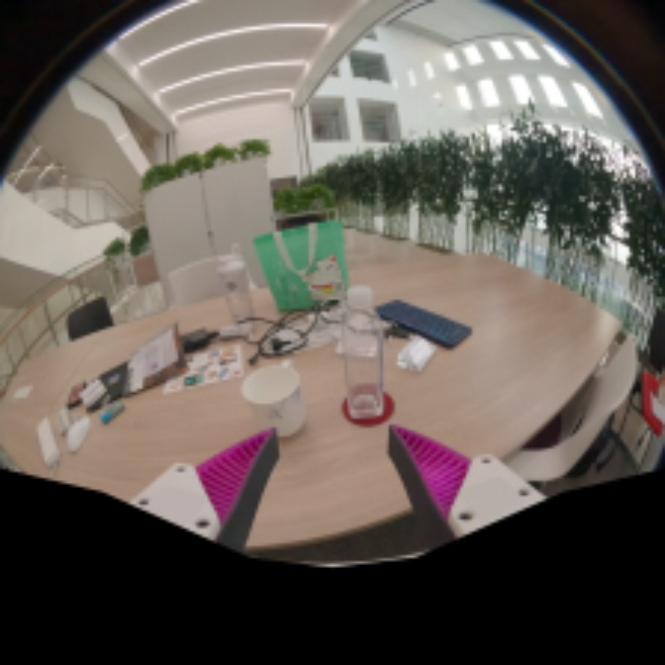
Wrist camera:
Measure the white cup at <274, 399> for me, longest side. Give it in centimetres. 10.5cm
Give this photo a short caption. Cluttered table in a bright atrium
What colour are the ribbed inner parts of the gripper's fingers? They are bright magenta.
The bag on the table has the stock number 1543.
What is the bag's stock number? 1543
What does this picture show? A gripper faces a wooden table holding a cup, bottles, a bag, cables and other items, in a bright indoor space with plants.
